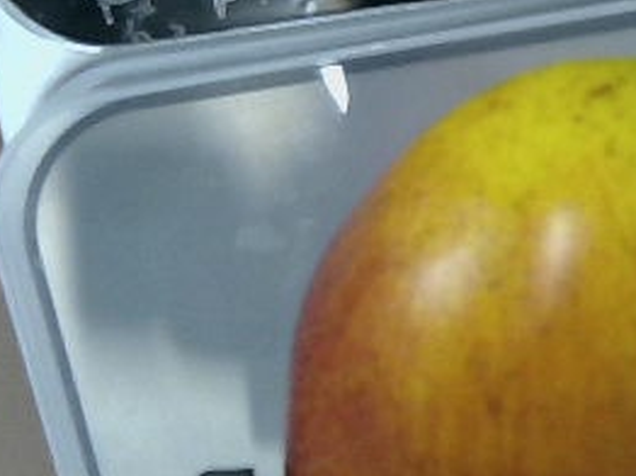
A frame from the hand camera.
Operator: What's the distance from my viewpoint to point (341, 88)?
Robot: Point (341, 88) sits about 7.3 inches away.
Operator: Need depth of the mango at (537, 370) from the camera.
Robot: 4.7 inches, roughly.
